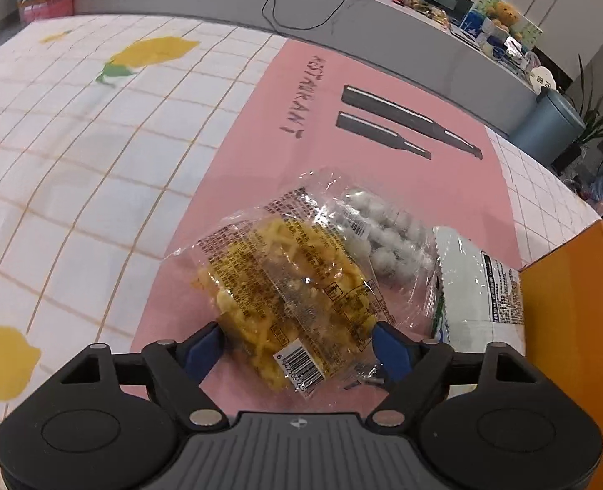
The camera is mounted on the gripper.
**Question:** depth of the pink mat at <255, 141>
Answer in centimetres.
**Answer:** roughly 22.8 centimetres

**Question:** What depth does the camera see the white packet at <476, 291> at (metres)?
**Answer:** roughly 0.125 metres

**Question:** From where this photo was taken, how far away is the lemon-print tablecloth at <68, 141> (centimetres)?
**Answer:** roughly 18.7 centimetres

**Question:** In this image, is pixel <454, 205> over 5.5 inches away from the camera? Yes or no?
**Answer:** yes

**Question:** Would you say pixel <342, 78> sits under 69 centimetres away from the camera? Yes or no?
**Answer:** yes

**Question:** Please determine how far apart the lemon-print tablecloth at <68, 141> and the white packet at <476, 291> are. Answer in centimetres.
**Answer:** roughly 29.4 centimetres

